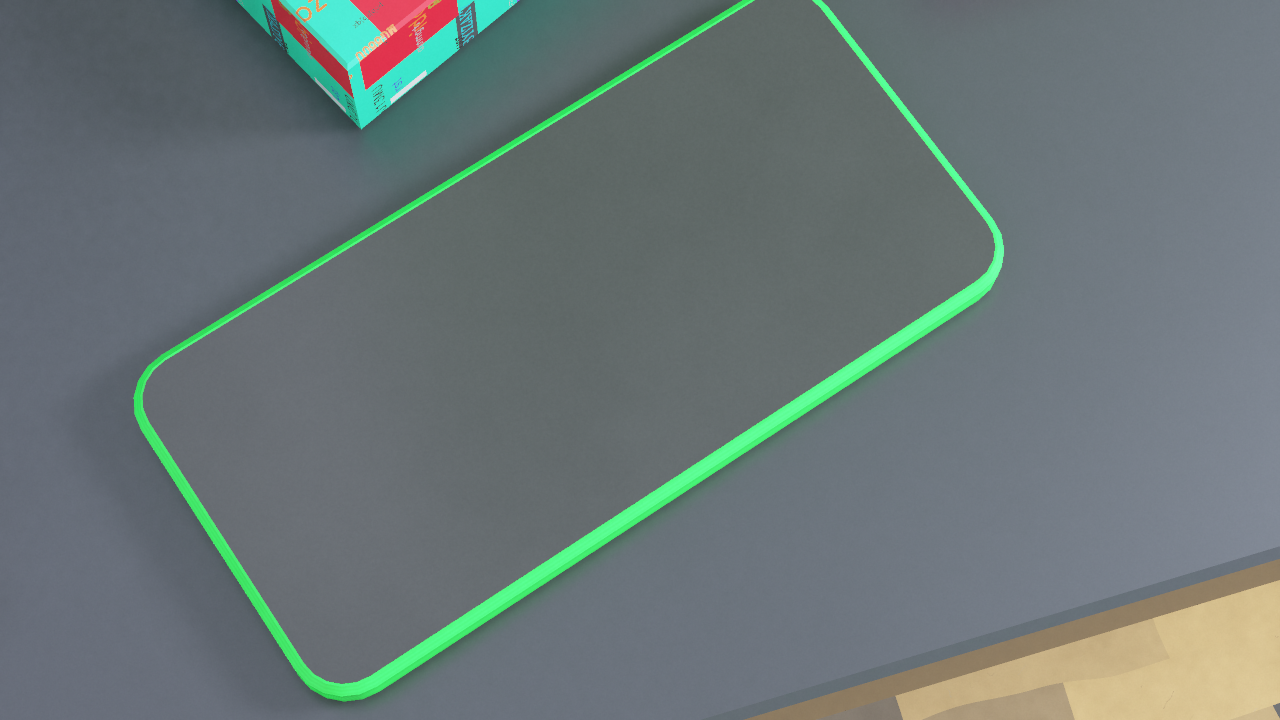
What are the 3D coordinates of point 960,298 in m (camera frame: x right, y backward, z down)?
(0.062, -0.475, -0.012)

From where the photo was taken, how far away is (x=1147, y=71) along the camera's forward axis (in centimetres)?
49.9

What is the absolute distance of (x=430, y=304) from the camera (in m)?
0.47

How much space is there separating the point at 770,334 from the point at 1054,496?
0.06 meters

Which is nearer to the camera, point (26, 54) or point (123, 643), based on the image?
point (123, 643)

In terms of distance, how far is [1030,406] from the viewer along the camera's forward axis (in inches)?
18.74

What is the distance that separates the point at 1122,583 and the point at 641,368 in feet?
0.33

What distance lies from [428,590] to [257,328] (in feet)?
0.20

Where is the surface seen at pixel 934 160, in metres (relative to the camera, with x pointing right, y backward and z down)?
(0.058, -0.483, -0.040)

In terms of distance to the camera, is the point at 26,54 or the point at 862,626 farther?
the point at 26,54

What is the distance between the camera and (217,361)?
0.47 m

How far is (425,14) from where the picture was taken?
1.552 feet

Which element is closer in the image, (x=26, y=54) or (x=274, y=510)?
(x=274, y=510)

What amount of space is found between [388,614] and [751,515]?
0.236 feet

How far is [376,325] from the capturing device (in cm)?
47.1

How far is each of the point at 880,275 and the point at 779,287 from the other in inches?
0.78

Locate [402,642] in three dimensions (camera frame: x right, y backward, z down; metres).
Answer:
(-0.044, -0.451, 0.052)

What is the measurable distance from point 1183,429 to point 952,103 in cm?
8.1

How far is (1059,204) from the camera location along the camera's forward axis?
1.607 feet

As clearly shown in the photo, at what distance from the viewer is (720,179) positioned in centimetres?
48.2

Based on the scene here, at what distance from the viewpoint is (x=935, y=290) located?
0.47m
